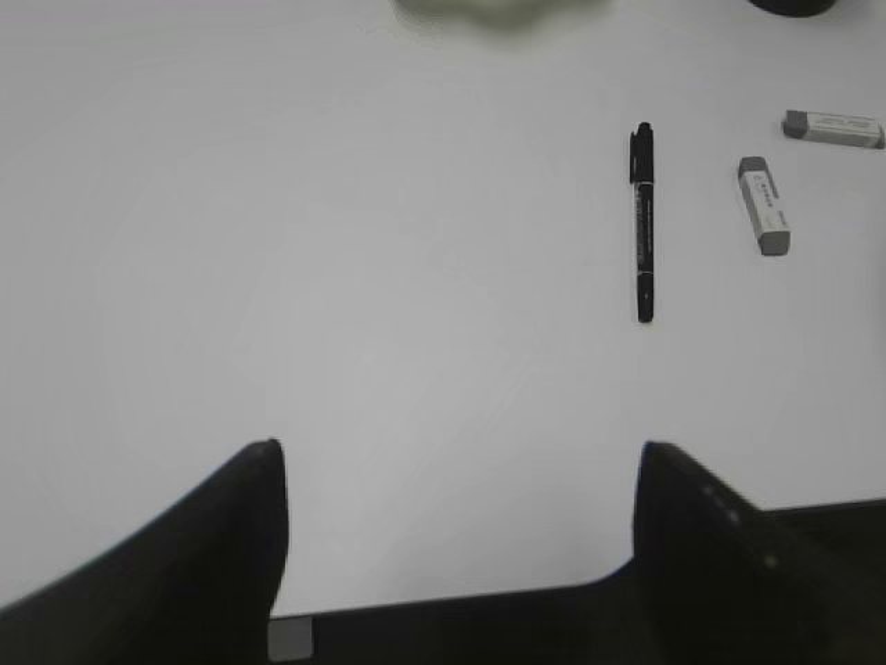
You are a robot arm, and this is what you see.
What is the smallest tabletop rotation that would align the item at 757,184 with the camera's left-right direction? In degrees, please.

86°

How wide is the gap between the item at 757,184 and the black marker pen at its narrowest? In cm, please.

5.1 cm

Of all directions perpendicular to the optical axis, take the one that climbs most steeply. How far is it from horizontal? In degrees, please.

26°

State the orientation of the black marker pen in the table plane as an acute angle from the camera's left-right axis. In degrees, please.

83°

